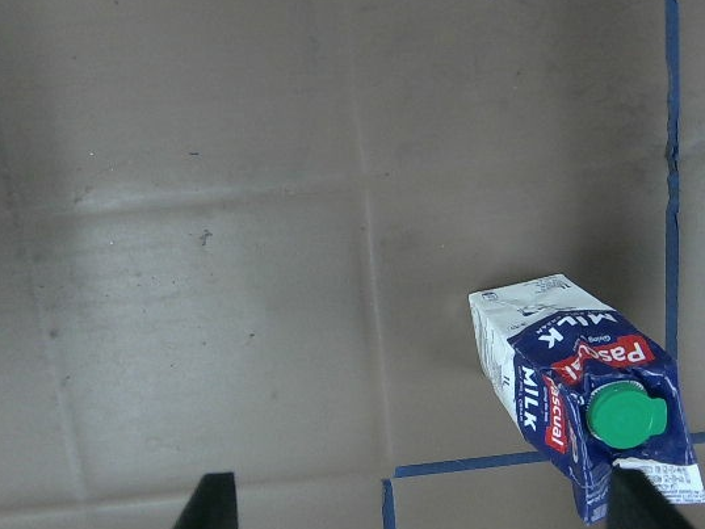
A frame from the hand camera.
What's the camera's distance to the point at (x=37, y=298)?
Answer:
46.6 centimetres
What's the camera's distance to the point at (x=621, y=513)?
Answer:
13.4 centimetres
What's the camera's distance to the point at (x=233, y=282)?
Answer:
46.5 centimetres
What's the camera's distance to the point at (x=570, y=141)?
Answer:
44.7 centimetres
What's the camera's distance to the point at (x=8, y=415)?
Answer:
48.4 centimetres
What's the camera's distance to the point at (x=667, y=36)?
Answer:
43.3 centimetres
